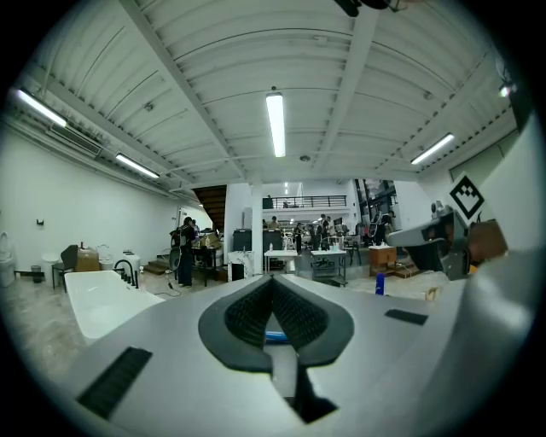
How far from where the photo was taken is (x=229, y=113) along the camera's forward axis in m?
1.558

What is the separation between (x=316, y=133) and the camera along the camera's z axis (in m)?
2.002

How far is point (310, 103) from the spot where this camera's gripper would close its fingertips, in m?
2.129

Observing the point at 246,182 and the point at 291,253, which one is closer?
the point at 291,253

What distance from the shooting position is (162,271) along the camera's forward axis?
9.364ft

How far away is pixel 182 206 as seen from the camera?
4.670 metres

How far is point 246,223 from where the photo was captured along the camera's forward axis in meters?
4.633

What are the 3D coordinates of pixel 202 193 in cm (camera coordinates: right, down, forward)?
(-231.6, -72.0, 404.6)

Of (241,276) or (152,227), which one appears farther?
(152,227)

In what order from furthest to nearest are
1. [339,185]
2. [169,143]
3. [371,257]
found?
[339,185] > [371,257] > [169,143]

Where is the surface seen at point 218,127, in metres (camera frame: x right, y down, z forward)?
(-0.863, -1.446, 1.815)

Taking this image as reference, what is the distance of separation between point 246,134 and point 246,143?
0.265 metres

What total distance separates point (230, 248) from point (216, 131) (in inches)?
112.44

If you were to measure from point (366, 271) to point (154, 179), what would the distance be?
21.805 feet

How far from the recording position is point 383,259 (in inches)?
91.77

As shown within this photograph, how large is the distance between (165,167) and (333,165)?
13.609 ft

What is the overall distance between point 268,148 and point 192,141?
4.946ft

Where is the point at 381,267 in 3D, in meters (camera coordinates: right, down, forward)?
(2.586, 1.242, 2.323)

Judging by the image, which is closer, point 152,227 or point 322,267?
point 322,267

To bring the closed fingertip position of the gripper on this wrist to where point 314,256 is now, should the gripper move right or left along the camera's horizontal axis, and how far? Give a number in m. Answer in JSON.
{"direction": "right", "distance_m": 0.926}

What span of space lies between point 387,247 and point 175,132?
16.436 ft

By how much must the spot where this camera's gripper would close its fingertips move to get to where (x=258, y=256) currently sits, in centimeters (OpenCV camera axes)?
(-31.1, 94.7, 284.9)

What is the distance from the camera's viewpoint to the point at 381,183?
489.1 centimetres

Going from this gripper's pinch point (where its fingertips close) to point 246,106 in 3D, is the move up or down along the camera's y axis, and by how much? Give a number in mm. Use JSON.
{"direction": "up", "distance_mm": 1567}

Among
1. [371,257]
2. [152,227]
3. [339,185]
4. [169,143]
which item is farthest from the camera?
[339,185]

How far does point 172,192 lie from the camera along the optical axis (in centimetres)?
386.8

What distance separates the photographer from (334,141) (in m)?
2.150
